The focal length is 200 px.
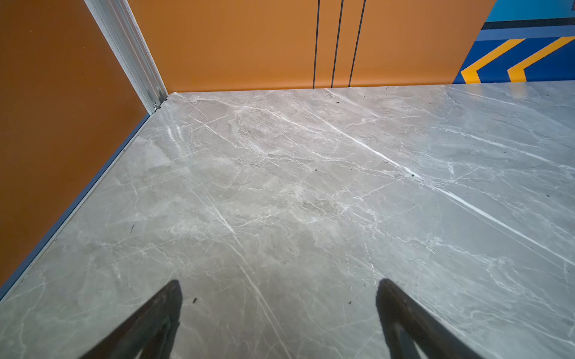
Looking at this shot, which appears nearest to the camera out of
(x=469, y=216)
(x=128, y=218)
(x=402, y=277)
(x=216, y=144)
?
(x=402, y=277)

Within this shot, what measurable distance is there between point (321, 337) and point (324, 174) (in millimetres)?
151

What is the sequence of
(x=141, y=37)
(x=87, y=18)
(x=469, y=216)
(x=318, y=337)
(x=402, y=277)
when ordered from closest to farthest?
(x=318, y=337), (x=402, y=277), (x=469, y=216), (x=87, y=18), (x=141, y=37)

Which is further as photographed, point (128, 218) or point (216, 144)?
point (216, 144)

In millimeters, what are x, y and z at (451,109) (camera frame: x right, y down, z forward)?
(266, -98, 315)

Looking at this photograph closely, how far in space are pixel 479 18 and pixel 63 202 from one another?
687 mm

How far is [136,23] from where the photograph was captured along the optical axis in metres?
0.364

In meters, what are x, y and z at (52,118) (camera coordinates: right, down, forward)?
(-0.303, -0.071, 0.265)

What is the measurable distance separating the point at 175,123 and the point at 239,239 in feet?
0.790

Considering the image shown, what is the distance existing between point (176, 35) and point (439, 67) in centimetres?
50.3

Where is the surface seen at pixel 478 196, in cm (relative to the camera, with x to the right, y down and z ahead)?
(20.7, 2.0, 21.2)

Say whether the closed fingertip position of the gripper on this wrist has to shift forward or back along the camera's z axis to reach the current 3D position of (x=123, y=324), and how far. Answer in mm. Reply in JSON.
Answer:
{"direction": "back", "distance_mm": 28}

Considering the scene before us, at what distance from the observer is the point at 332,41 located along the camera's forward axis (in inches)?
14.46

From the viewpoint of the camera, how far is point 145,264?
0.610 feet

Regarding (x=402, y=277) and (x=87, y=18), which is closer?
(x=402, y=277)

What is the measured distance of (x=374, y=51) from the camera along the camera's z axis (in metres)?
0.375

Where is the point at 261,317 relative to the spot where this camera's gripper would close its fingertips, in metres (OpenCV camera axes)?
(-0.014, 0.050, 0.060)

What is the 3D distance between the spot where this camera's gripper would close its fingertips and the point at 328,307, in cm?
8.4

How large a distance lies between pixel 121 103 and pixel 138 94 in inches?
1.94

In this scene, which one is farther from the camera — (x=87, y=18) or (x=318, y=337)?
(x=87, y=18)

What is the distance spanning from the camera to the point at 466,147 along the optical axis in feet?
0.849

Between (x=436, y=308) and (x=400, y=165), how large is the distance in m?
0.145

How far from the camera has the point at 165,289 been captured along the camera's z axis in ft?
0.272

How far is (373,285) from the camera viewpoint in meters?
0.164

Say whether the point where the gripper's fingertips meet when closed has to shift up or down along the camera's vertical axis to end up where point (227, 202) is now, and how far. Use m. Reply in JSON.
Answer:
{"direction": "up", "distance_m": 0.024}

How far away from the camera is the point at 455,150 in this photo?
0.258 metres

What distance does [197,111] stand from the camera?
35.7cm
